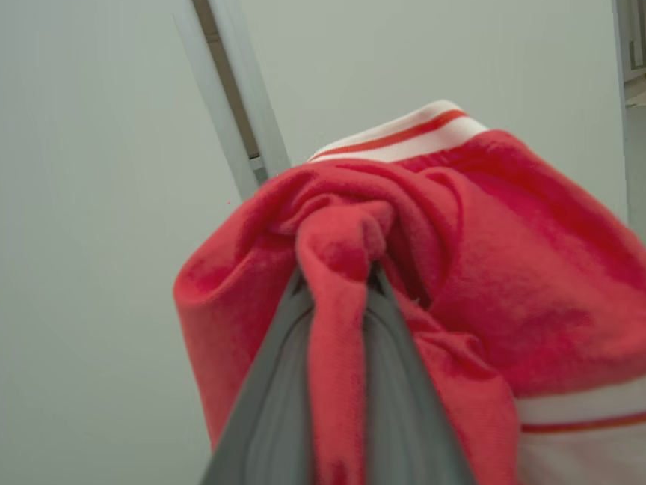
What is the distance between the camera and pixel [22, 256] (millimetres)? 426 millimetres
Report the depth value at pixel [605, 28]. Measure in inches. 32.6 inches
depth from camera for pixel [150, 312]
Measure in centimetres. 50.2 centimetres
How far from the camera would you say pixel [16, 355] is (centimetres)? 44.1 centimetres
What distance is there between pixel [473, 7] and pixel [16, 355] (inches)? 35.3 inches
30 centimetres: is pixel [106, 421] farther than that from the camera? Yes
